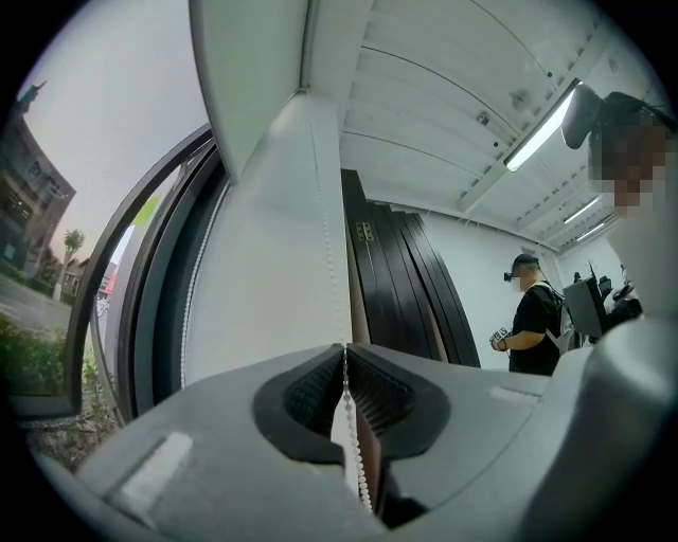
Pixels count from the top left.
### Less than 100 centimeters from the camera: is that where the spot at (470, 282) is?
no

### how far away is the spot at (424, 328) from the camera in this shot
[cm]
40 centimeters

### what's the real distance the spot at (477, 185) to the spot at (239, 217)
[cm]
243 centimeters

